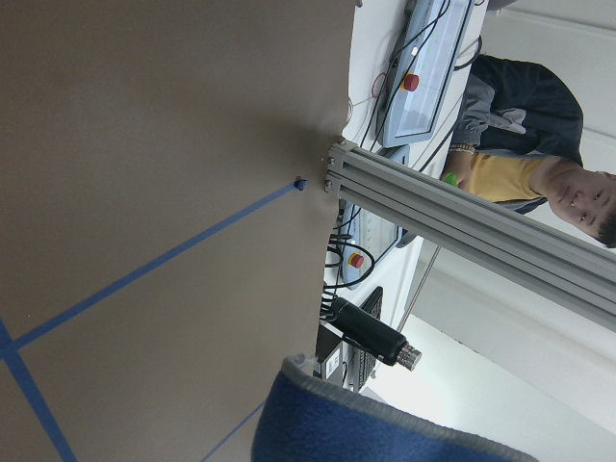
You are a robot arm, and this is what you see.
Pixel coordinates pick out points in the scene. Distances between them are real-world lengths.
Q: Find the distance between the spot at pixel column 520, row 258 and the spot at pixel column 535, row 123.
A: 1.03m
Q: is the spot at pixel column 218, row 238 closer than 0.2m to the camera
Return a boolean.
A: False
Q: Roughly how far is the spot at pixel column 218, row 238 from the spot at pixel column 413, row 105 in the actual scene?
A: 0.56m
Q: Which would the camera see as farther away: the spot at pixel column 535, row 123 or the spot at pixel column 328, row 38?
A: The spot at pixel column 535, row 123
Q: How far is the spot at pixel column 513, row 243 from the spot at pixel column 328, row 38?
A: 0.28m
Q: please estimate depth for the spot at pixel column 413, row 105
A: 0.86m
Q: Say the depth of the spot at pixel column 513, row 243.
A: 0.44m
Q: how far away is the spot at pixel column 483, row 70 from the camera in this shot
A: 1.26m
